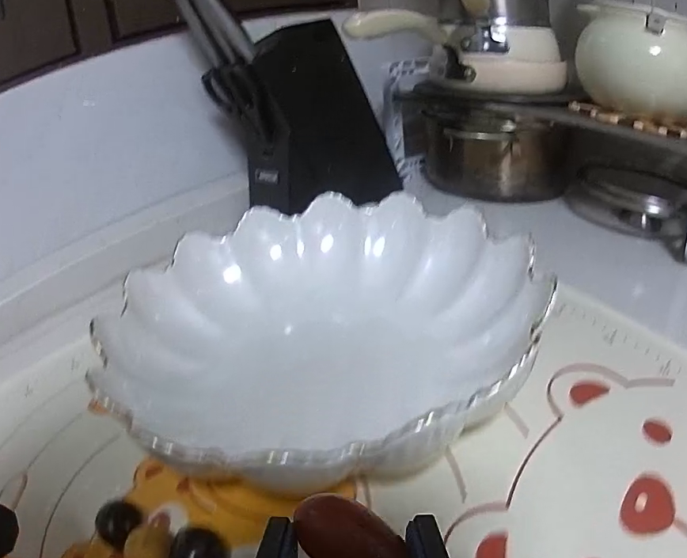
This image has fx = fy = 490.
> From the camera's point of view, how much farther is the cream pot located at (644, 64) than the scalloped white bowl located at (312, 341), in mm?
About 55mm
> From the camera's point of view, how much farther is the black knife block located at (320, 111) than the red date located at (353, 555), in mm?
About 381mm
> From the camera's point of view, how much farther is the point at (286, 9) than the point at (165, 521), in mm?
About 386mm
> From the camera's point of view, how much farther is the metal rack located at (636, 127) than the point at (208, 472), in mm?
About 207mm
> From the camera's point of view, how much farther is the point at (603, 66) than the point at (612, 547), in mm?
About 258mm
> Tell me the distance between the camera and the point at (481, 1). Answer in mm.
About 454mm
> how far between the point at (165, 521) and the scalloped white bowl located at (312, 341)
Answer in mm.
About 163mm
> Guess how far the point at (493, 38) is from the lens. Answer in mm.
About 495mm
